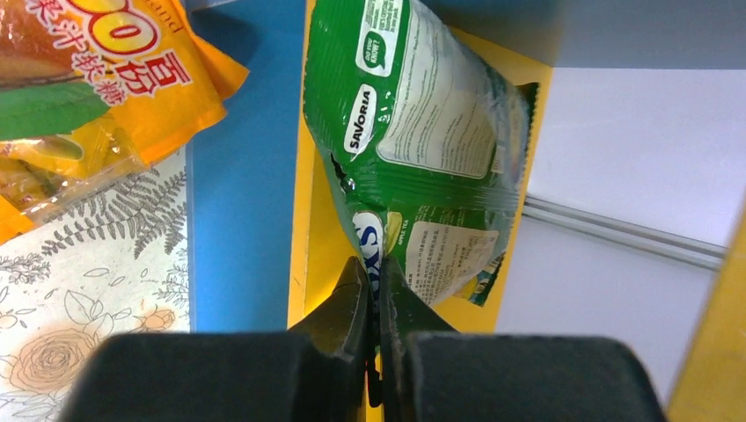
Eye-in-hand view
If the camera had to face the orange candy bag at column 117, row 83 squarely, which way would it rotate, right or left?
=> left
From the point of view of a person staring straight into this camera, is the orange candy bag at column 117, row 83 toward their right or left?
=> right
